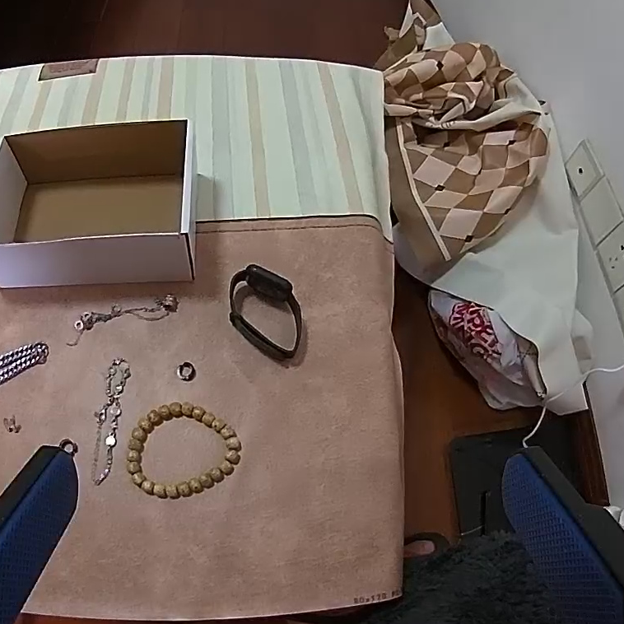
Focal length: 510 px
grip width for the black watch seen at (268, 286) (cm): 6
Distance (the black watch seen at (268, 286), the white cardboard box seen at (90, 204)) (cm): 19
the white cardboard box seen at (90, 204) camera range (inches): 17
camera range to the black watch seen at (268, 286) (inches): 15
